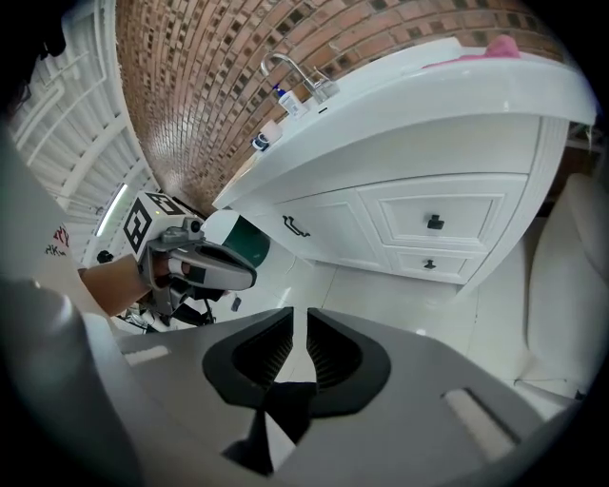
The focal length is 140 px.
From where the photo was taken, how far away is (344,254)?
1.976 feet

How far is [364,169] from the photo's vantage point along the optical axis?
233mm

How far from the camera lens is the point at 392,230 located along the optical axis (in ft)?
1.092

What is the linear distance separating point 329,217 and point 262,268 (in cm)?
127.4

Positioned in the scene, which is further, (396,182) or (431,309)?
(431,309)

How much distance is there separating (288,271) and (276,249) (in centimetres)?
38.1

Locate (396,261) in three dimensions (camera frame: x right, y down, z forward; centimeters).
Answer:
(31.5, 7.8, 44.7)

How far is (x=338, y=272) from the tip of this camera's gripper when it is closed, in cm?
83.3

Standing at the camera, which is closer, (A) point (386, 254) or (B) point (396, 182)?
(B) point (396, 182)

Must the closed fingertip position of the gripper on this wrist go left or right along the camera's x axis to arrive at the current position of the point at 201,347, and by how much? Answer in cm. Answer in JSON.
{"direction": "left", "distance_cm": 4.0}

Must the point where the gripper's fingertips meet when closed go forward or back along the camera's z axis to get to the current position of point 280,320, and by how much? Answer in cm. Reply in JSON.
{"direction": "back", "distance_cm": 2.4}

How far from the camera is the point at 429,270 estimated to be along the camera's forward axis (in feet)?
1.273

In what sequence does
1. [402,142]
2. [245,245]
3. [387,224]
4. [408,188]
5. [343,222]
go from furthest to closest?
[245,245], [343,222], [387,224], [408,188], [402,142]

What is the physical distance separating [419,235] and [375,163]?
0.704 ft

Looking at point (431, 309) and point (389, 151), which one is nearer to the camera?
point (389, 151)

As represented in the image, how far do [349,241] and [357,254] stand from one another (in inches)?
3.68

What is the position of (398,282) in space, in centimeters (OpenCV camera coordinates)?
(46.9, 22.0, 63.6)

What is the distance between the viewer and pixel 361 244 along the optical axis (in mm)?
471

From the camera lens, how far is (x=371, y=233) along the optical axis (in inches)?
15.33

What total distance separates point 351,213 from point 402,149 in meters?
0.204

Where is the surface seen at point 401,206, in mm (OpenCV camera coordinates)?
(197, -65, 261)

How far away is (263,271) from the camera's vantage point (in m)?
1.475

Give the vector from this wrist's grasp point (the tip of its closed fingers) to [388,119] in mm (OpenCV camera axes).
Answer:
(103, -190, 17)

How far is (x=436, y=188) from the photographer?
18.5 cm

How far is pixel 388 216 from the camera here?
11.87 inches

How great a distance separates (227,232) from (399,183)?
55.83 inches

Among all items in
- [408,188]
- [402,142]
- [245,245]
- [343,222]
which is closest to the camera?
[402,142]
